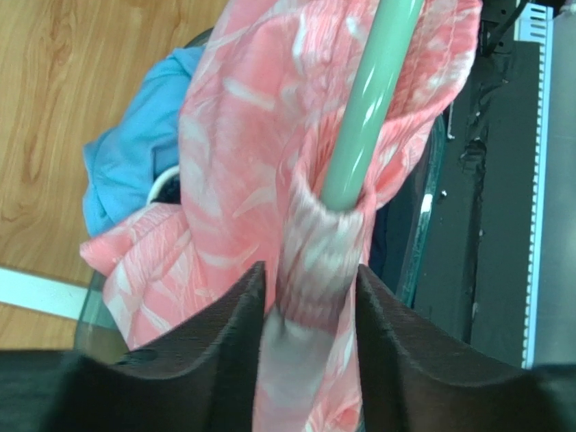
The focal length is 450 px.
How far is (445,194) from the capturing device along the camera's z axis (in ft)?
1.506

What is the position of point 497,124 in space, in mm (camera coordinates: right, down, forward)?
(228, -100, 471)

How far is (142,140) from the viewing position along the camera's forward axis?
35.8cm

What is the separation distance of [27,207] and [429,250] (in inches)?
16.01

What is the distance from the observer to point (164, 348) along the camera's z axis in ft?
0.266

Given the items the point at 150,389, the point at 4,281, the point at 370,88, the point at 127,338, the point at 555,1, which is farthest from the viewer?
the point at 555,1

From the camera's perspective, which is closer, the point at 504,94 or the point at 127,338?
the point at 127,338

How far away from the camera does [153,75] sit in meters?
0.381

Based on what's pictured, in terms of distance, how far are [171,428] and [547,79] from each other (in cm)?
55.4

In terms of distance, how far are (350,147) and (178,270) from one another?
189 mm

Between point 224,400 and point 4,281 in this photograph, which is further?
point 4,281

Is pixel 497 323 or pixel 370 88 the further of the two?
pixel 497 323

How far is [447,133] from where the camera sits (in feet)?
1.558

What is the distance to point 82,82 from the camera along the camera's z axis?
47.5cm

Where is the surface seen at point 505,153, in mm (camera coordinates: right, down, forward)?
(235, -68, 466)

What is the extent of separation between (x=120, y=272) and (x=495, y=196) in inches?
14.64

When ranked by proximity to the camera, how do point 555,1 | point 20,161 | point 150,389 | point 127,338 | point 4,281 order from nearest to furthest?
point 150,389, point 127,338, point 4,281, point 20,161, point 555,1

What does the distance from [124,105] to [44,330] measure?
23.6cm

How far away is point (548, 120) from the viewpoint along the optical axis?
47.3cm

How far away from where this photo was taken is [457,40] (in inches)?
7.22

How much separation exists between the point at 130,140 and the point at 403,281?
0.816 ft

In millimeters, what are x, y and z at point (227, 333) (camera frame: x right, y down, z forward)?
(-12, 23, 88)

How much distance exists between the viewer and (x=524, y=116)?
1.551 ft
